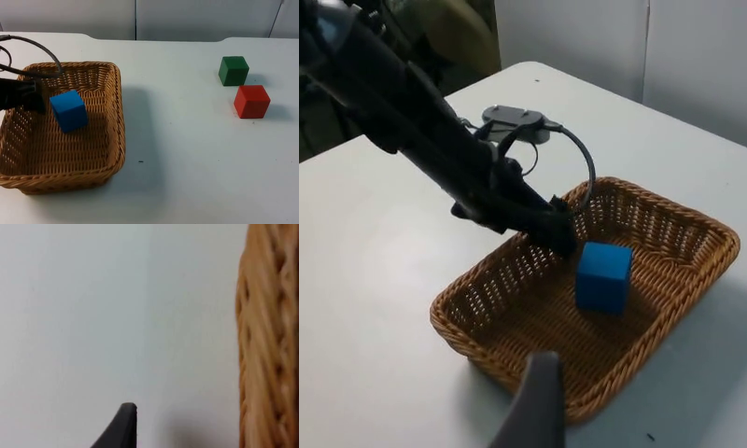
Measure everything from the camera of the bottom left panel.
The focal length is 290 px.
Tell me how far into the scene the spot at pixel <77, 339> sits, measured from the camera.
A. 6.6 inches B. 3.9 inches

A.

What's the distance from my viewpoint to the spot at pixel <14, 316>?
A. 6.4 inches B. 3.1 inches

A.

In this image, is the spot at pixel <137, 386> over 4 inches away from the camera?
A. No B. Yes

B.

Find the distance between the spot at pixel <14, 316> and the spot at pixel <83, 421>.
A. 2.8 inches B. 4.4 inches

A.

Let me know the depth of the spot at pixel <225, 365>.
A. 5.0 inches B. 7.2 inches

B.

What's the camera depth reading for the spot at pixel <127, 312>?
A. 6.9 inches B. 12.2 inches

A.

